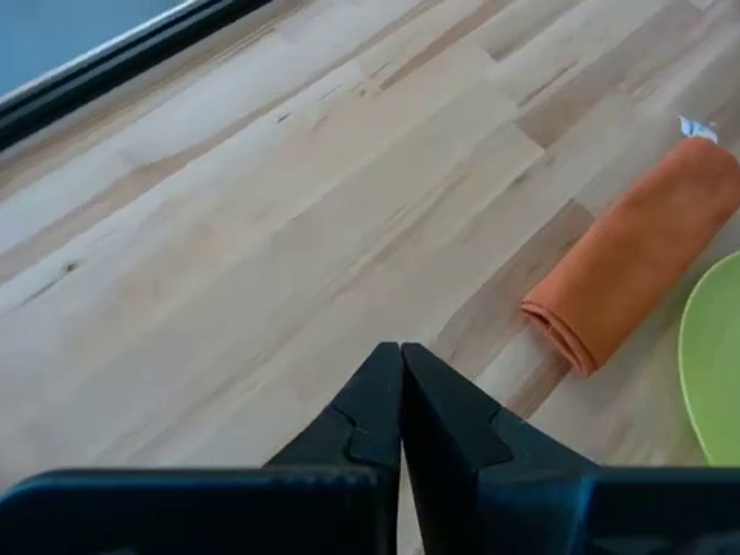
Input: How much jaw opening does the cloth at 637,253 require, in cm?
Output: about 7.6 cm
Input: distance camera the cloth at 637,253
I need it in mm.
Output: about 388 mm
